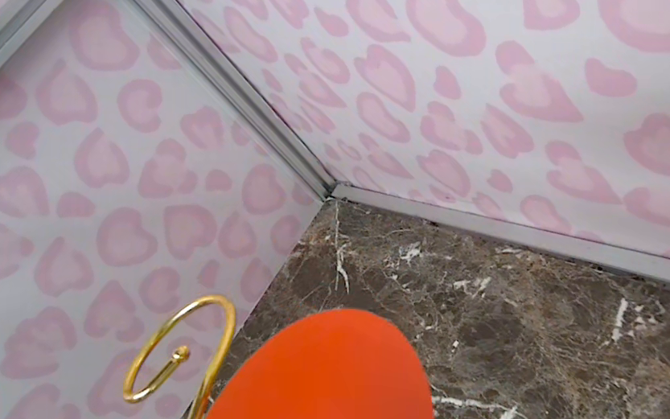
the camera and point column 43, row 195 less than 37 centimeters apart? No
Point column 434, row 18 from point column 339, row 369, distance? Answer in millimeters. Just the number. 352
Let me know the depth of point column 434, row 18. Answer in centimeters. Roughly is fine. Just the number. 43
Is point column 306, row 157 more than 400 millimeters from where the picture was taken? Yes
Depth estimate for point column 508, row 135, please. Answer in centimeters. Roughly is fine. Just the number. 48
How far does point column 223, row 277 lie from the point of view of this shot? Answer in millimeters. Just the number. 827
